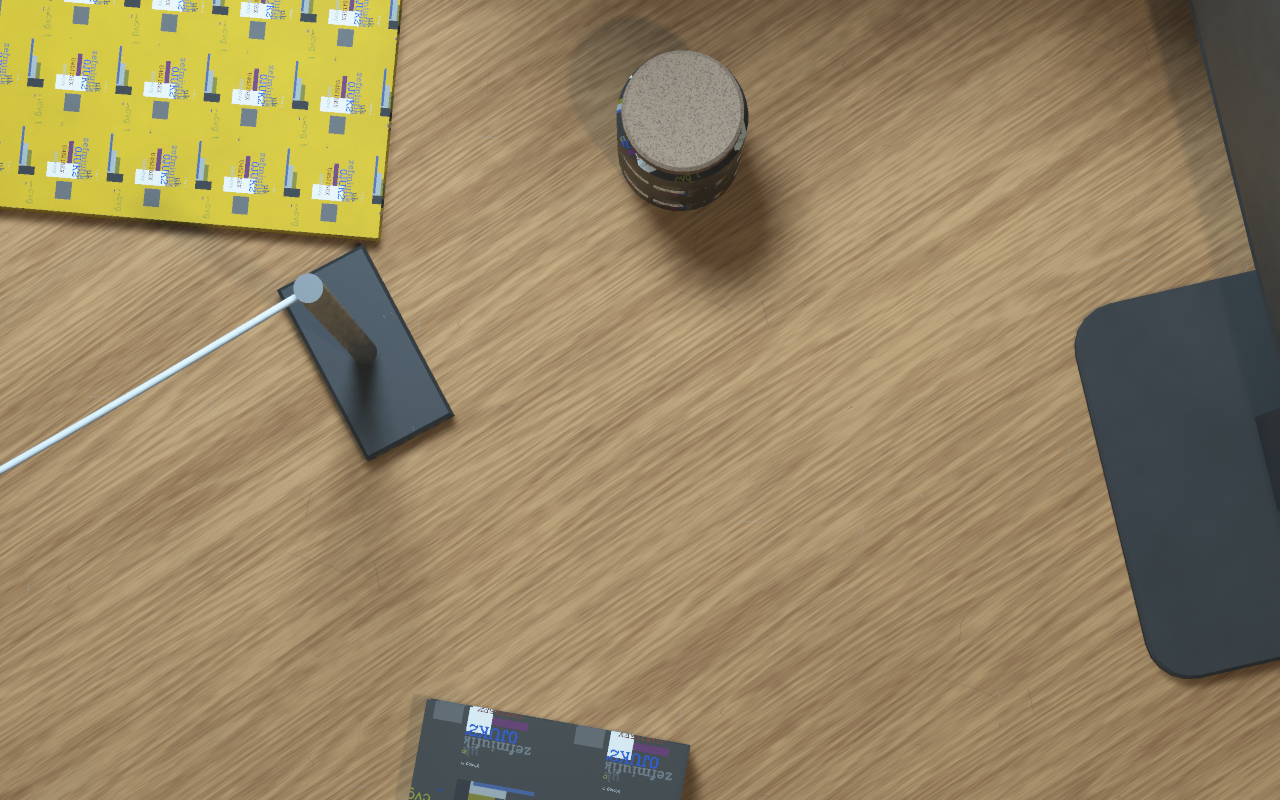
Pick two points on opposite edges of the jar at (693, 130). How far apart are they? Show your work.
Real size ~ 6.9 cm
Edges: (617, 130), (746, 130)
Size in the image = 746 - 617 = 129 px
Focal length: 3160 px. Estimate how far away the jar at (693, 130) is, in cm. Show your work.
Depth = focal length * real size / size in the image = 3160 * 6.9 / 129 = 169.0 cm
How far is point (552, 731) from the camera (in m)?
1.77
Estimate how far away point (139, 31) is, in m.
1.82
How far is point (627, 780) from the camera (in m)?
1.77
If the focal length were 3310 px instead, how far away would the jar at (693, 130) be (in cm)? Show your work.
Depth = focal length * real size / size in the image = 3310 * 6.9 / 129 = 177.0 cm
